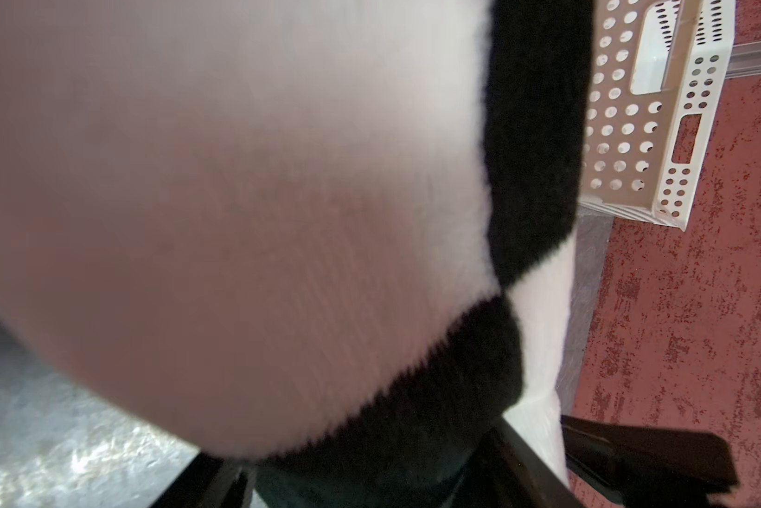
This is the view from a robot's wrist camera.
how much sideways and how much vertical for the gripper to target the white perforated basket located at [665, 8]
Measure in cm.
The in-plane displacement between the gripper axis and the white perforated basket amounts to 24.8 centimeters right and 13.2 centimeters up.
